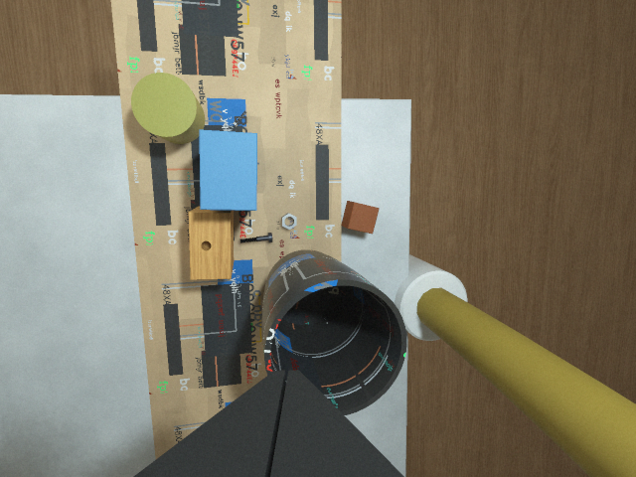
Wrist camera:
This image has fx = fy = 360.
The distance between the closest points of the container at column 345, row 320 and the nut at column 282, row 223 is 3 centimetres.
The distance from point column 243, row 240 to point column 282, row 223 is 5 centimetres.
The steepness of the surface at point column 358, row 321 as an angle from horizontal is 87°.
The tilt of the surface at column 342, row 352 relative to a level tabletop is 87°.
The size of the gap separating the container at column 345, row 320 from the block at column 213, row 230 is 4 centimetres.
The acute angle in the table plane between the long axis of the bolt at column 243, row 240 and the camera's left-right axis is 5°.
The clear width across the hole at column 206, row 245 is 1 centimetre.
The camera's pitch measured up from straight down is 15°.
